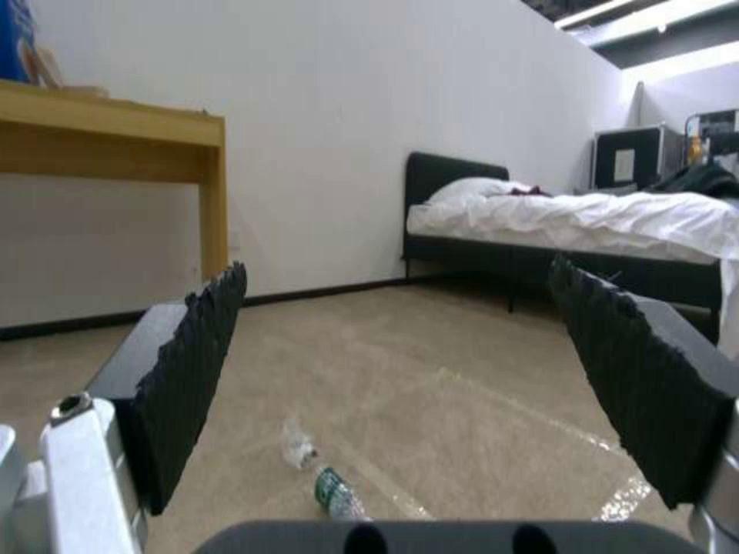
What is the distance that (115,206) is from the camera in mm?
1937

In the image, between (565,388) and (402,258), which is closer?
(565,388)

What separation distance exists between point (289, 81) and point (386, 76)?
81.9cm

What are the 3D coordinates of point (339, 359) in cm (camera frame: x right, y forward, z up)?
(-13.7, 161.0, -26.1)

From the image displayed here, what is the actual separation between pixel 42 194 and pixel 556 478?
7.441 feet

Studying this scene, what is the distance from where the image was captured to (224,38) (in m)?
2.138

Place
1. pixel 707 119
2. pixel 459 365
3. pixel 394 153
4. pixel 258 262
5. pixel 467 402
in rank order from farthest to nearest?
pixel 707 119 → pixel 394 153 → pixel 258 262 → pixel 459 365 → pixel 467 402

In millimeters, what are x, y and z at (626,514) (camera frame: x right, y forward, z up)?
(545, 807, -380)

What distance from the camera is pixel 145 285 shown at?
6.668ft

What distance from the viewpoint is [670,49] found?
5.636 meters

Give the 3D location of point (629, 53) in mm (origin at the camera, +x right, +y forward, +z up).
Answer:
(4089, 6006, 2684)

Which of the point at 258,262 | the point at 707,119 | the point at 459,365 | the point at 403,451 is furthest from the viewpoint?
the point at 707,119

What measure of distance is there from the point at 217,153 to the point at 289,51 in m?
0.890

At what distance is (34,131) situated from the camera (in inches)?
62.61

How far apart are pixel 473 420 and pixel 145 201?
1.861m

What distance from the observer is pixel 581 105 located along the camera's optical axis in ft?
15.772

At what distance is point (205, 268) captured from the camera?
81.21 inches

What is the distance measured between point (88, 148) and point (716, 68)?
7.222 meters

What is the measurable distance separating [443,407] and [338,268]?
63.59 inches

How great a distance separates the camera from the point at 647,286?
6.012 ft

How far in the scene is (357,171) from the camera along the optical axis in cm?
279.4

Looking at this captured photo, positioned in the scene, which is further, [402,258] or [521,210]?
[402,258]

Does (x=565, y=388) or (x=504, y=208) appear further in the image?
(x=504, y=208)
